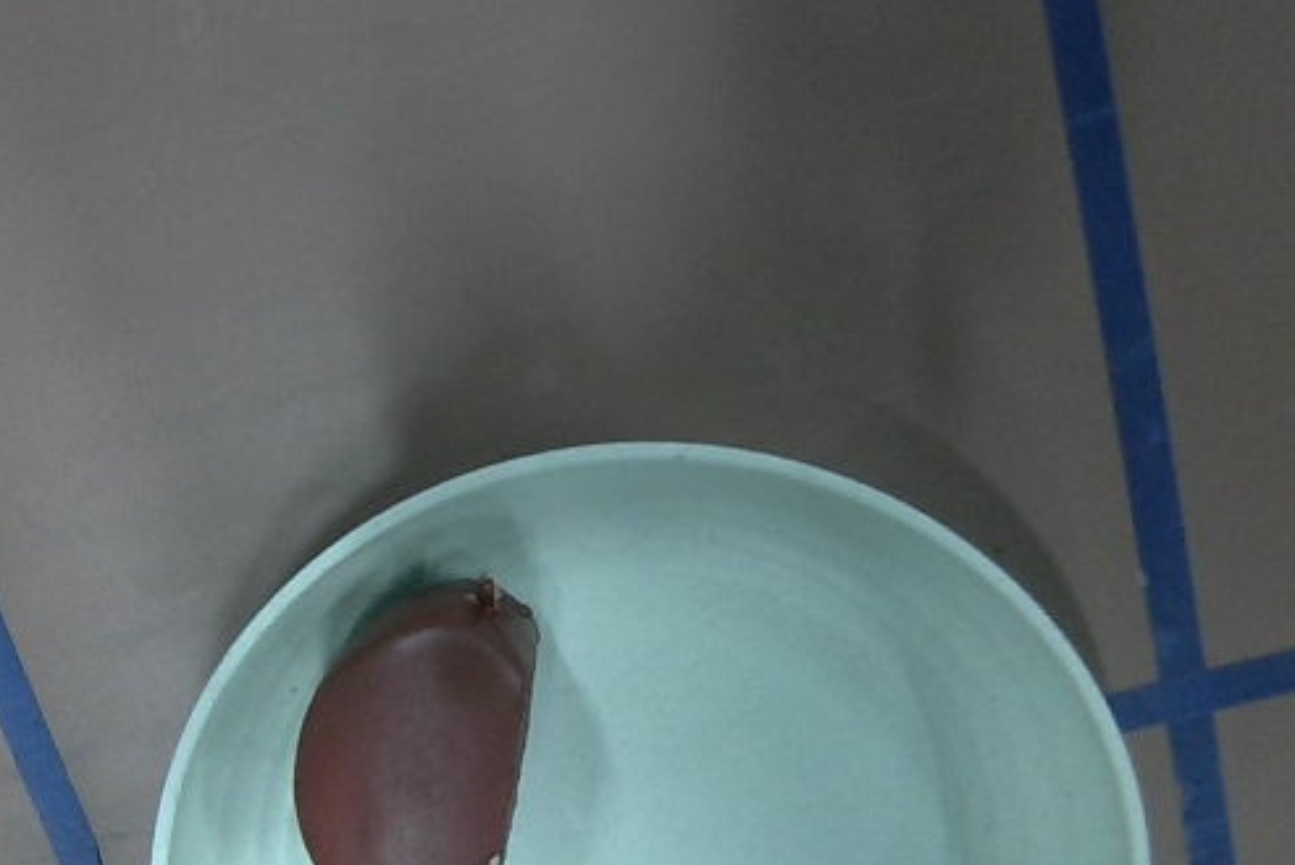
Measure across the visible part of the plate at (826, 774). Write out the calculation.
Real size ≈ 18.8 cm
Opposite edges: (164, 799), (1136, 799)
Size in pixels = 1136 − 164 = 972 px
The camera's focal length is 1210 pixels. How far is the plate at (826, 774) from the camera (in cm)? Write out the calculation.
Depth = focal length × real size ÷ size in pixels = 1210 × 18.8 ÷ 972 = 23.4 cm
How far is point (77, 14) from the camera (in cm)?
22.8
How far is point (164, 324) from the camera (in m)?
0.241
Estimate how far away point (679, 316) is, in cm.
23.9
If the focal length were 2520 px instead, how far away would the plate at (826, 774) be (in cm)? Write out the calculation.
Depth = focal length × real size ÷ size in pixels = 2520 × 18.8 ÷ 972 = 48.7 cm
